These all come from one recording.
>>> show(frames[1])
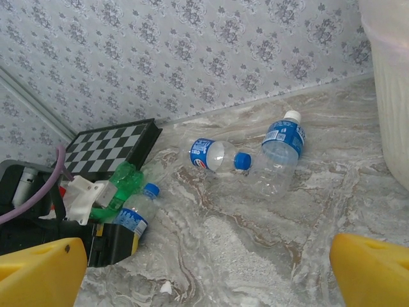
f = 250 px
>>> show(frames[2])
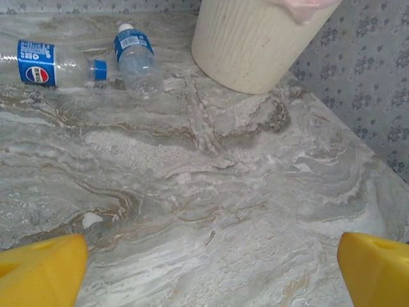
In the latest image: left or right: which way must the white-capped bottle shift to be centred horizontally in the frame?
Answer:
right
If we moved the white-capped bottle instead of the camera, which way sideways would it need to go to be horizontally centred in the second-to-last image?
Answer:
left
